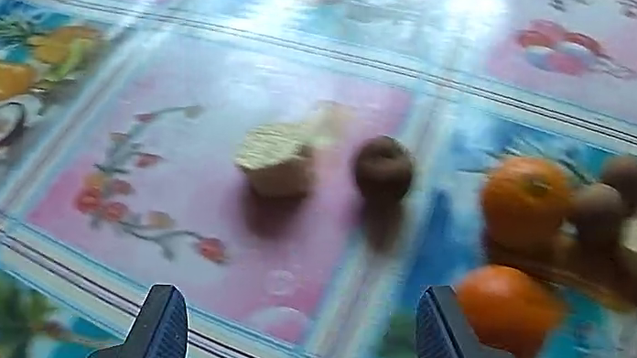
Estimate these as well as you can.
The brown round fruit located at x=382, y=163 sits 0.194 m from the camera.
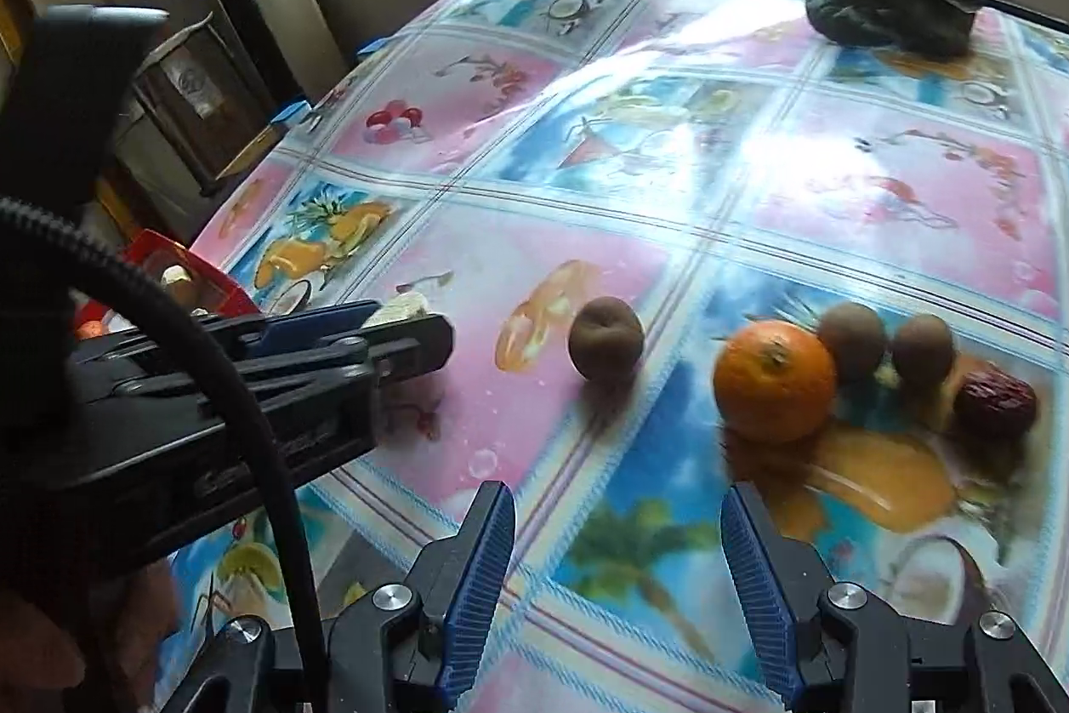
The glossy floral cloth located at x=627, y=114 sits 0.264 m from the camera.
